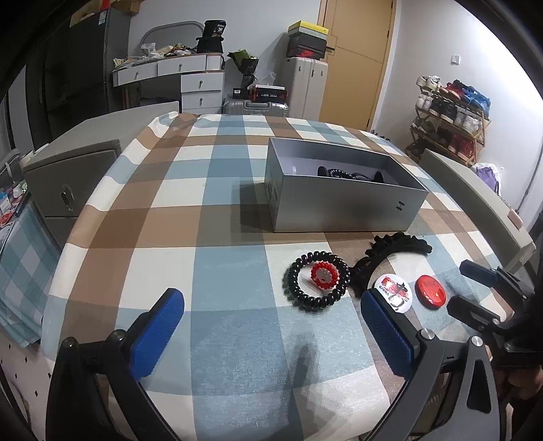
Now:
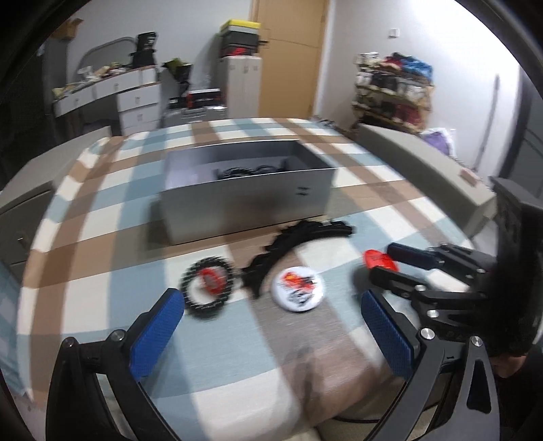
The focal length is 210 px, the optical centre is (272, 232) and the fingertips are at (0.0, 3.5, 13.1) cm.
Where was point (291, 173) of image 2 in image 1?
[392, 187]
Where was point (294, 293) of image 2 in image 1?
[391, 297]
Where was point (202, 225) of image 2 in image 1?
[307, 217]
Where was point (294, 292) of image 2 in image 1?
[391, 297]
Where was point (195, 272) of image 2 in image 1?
[303, 263]
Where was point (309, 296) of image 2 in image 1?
[402, 302]
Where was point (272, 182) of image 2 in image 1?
[377, 191]
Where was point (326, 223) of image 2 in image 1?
[413, 239]
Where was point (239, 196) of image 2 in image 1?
[347, 198]
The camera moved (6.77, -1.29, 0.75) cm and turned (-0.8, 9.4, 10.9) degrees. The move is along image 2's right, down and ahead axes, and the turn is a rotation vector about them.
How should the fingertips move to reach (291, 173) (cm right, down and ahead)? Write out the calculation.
Match in image 1: (392, 187)
Lens distortion: too large to triangulate
Depth: about 19.3 cm
Right of the camera: about 1.8 cm
Down from the camera: about -5.6 cm
From the fingertips = (right, down, depth) - fingertips = (1.8, -5.6, 19.3) - (0.0, 3.5, 13.1) = (1.8, -9.1, 6.2) cm
Between the fingers? no
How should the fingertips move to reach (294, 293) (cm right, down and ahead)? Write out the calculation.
Match in image 1: (391, 297)
Lens distortion: too large to triangulate
Depth: about 16.4 cm
Right of the camera: about 1.8 cm
Down from the camera: about 5.0 cm
From the fingertips = (right, down, depth) - fingertips = (1.8, 5.0, 16.4) - (0.0, 3.5, 13.1) = (1.8, 1.5, 3.3) cm
Between the fingers? no
